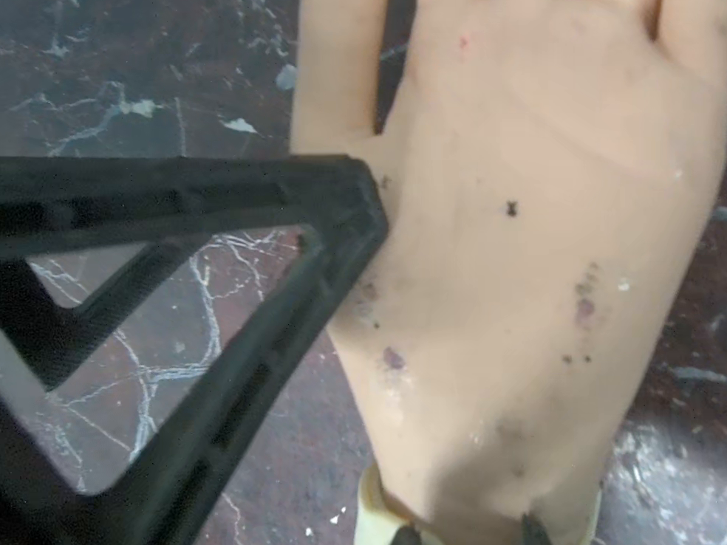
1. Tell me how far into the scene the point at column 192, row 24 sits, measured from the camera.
Around 18.5 cm.
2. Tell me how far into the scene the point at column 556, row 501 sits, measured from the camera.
Around 8.9 cm.
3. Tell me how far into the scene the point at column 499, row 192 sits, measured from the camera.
Around 8.9 cm.
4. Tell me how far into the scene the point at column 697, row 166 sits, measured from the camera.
Around 7.4 cm.
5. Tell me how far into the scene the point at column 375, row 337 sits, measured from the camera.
Around 10.0 cm.
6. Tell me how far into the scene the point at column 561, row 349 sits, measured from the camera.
Around 8.3 cm.
